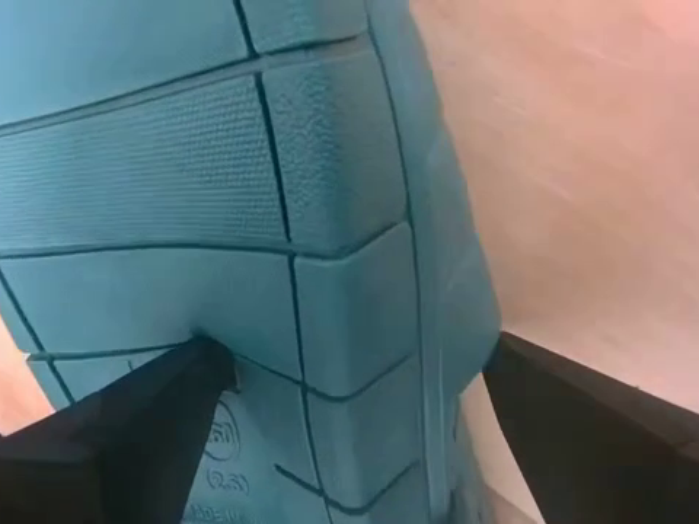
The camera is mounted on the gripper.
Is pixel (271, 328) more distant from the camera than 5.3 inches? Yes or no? no
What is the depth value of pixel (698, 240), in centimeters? Depth: 9.5 centimeters.
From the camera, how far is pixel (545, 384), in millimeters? 86 millimeters, roughly.
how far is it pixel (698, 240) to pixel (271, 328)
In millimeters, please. Straight line: 83 millimeters.
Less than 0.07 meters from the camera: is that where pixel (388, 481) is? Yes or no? no
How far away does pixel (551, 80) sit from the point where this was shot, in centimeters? Roughly 9.1 centimeters from the viewpoint.
